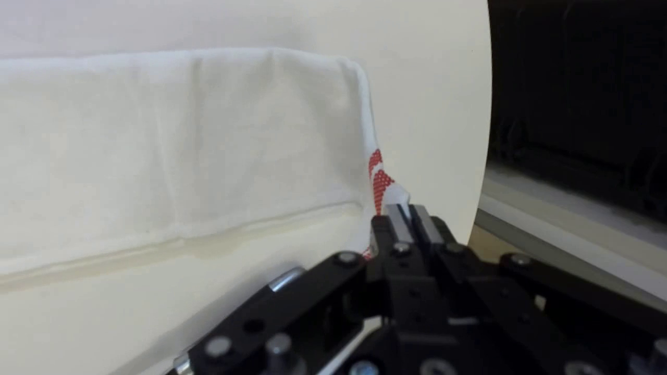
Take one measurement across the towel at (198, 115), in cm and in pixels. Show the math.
Physical size ≈ 13.4 cm
Edges: (195, 50), (204, 235)
Size in pixels = sqrt((204 - 195)^2 + (235 - 50)^2) = 185 px
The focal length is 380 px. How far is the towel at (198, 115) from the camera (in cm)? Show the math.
Depth = focal length * physical size / size in pixels = 380 * 13.4 / 185 = 27.5 cm
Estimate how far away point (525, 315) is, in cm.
9.0
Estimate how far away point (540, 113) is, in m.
0.656
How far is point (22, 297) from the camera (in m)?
0.259
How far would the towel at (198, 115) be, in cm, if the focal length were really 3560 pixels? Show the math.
Depth = focal length * physical size / size in pixels = 3560 * 13.4 / 185 = 257.9 cm
